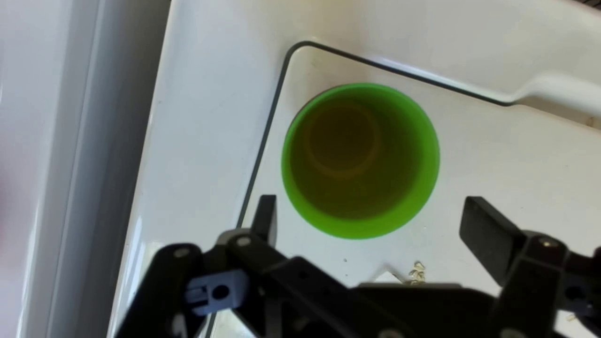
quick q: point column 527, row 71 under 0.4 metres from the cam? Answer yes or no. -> Yes
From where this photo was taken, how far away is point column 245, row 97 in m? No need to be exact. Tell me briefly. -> Maybe 0.26 metres.
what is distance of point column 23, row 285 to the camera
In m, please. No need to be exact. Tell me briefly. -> Estimated at 0.29 metres.
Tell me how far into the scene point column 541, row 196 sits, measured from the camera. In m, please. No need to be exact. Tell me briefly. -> I'd say 0.29 metres.
